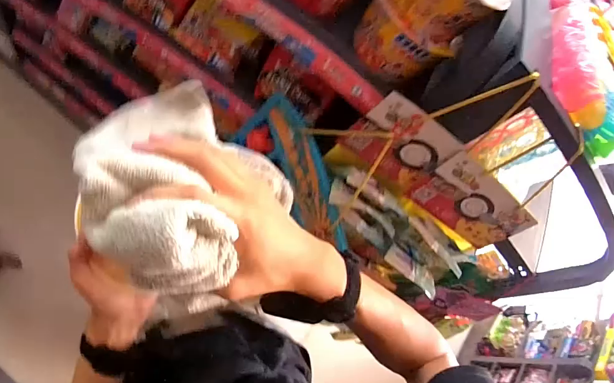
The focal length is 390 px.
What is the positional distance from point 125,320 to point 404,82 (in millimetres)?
487

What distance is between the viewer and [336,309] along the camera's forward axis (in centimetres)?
34.0

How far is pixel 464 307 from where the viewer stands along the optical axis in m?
0.748

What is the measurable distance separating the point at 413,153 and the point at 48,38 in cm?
115.6

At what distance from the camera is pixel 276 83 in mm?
715

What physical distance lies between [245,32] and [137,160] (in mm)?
502

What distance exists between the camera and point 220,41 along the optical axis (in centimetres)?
67.4

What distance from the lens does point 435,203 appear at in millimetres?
593

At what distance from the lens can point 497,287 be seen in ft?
2.252

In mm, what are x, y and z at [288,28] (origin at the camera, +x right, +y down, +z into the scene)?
(-16, -236, 523)

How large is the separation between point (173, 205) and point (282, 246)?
0.108 meters

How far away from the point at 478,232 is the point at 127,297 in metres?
0.538

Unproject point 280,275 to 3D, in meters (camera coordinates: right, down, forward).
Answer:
(-0.020, 0.066, 0.297)

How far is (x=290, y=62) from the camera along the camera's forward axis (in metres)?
0.686

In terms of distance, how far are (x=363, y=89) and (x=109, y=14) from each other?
0.562 metres

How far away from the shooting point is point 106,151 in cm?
23.9

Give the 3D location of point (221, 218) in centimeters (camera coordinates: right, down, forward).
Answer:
(-5.3, 1.7, 23.3)

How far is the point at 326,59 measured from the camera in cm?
53.1
